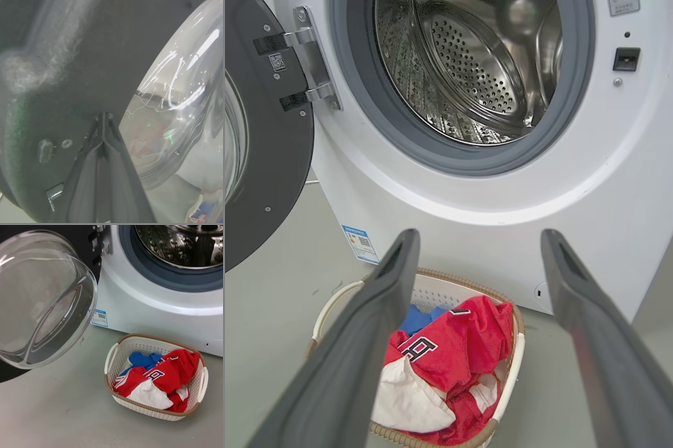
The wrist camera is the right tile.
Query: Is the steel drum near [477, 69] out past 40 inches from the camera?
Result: nope
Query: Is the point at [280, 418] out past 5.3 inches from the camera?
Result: nope
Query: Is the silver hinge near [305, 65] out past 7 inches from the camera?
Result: yep
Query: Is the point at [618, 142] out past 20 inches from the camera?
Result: nope
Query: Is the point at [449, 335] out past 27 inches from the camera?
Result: nope
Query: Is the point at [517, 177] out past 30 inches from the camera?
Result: nope
